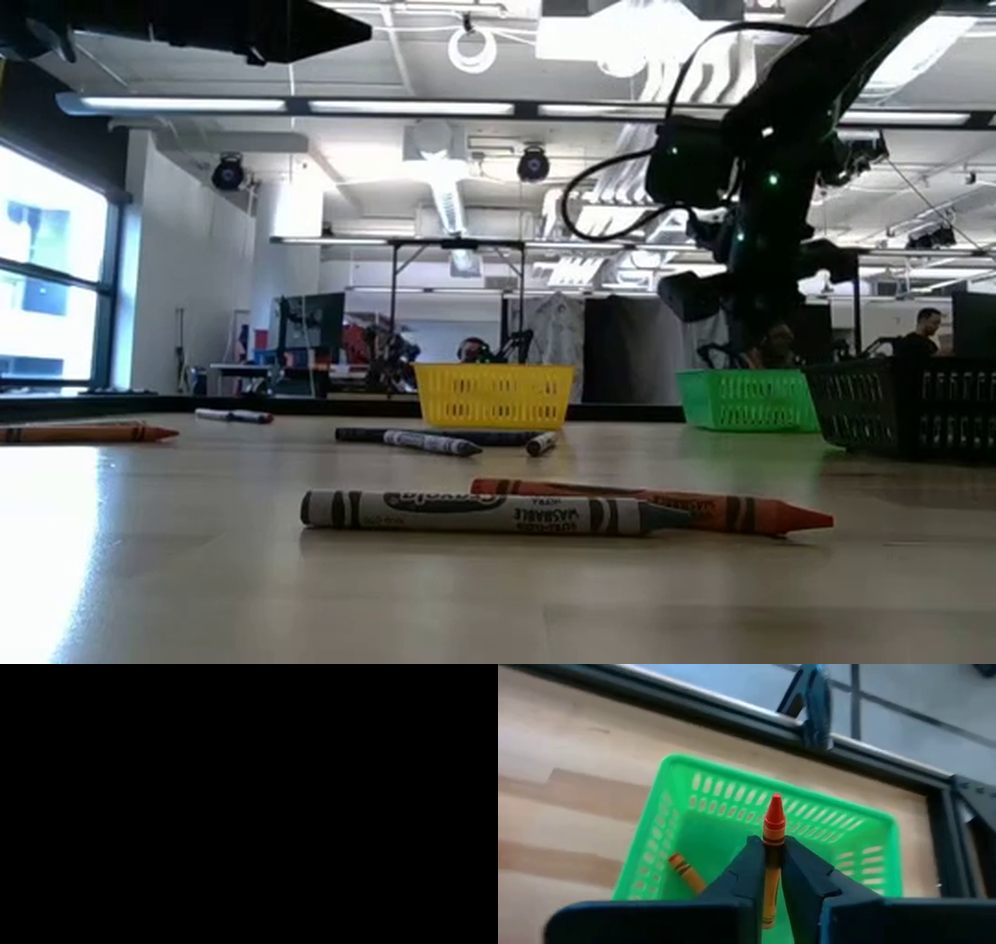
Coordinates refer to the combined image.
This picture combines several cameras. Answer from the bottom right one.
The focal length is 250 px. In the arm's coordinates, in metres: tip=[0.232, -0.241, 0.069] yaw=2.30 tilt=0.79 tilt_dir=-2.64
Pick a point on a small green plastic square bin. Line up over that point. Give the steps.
Small green plastic square bin: at (732, 828)
Spot straight below the gripper: (776, 846)
Gap right in the picture ≈ -0.008 m
Gap up in the picture ≈ 0.031 m
Picture right, in the arm's axes = (cos(yaw), sin(yaw)) = (cos(2.30), sin(2.30)) = (-0.666, 0.746)
Picture up, in the arm's axes = (-sin(yaw), cos(yaw)) = (-0.746, -0.666)
Move = gap right × picture right + gap up × picture up = -0.008 × (-0.666, 0.746) + 0.031 × (-0.746, -0.666) = (-0.018, -0.027) m
New position = tip + move = (0.232, -0.241) + (-0.018, -0.027) = (0.214, -0.268) m
Length of the move = √((-0.018)² + (-0.027)²) = 0.032 m
Lined up already (within 0.02 m)? 0.032 ≥ 0.02, so no
